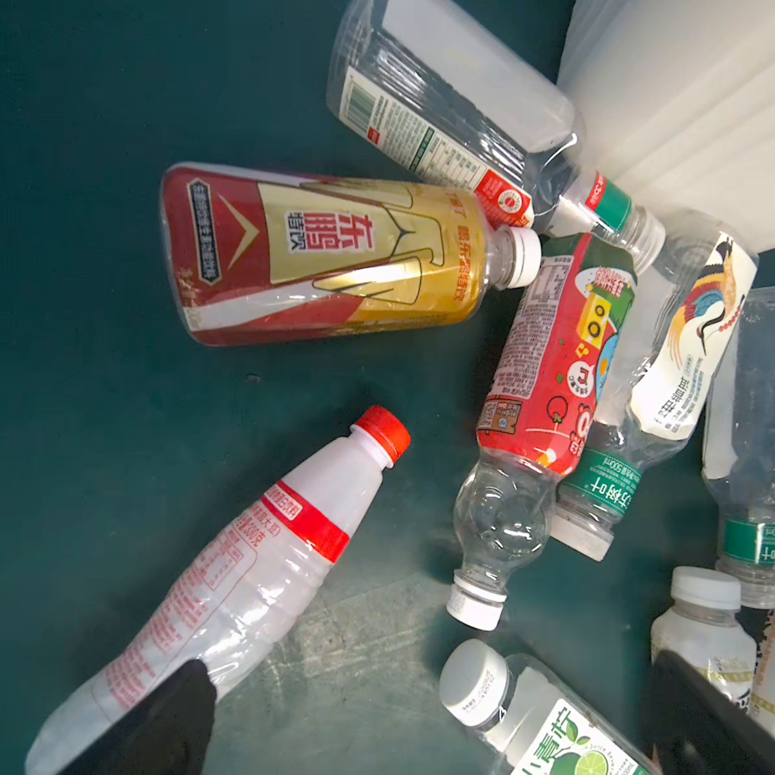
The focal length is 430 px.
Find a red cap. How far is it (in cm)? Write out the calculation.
Position in the image: (380, 423)
Opposite edges: (365, 412), (405, 449)
Span in pixels = sqrt((405 - 365)^2 + (449 - 412)^2) = 54 px
Real span ≈ 2.9 cm
Distance from the camera = focal length * real span / span in pixels = 430 * 2.9 / 54 = 23.1 cm
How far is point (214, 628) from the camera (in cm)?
18.5
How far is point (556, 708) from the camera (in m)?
0.251
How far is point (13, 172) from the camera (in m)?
0.207
